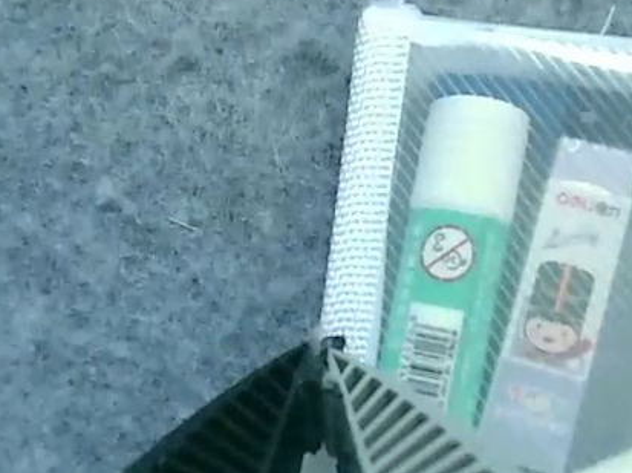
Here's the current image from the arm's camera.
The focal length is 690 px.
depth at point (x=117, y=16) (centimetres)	15
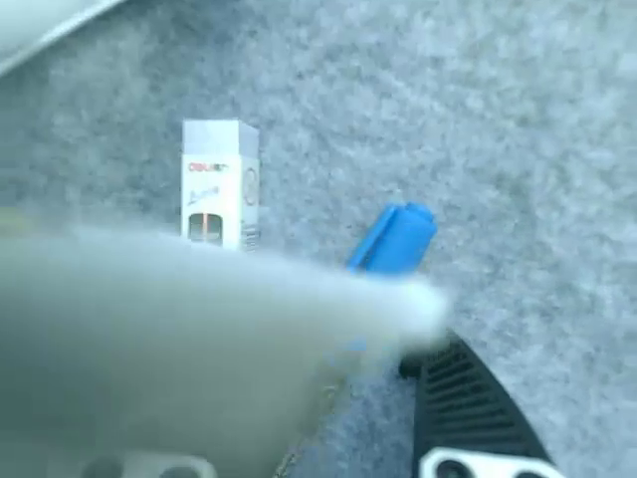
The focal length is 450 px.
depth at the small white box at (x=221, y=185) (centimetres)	11
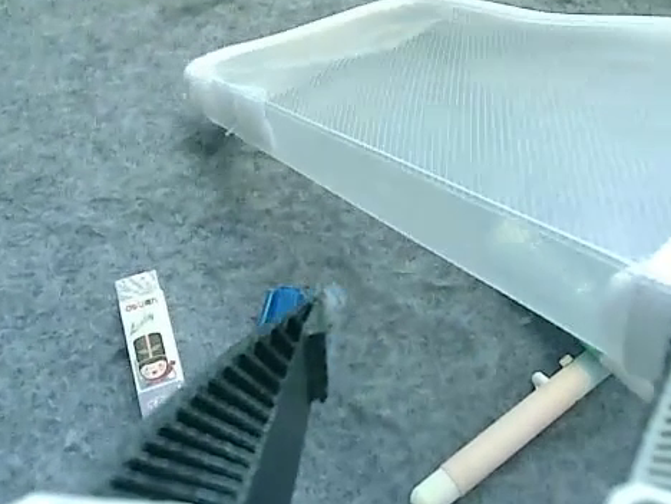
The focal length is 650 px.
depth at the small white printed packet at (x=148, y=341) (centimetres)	23
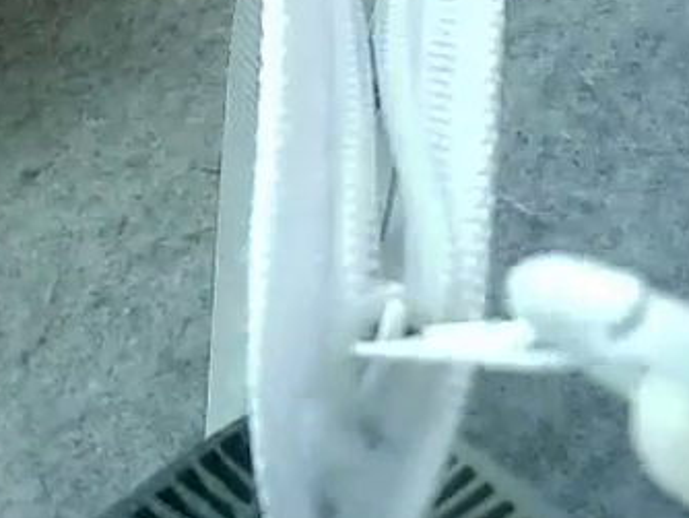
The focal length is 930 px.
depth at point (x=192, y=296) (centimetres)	31
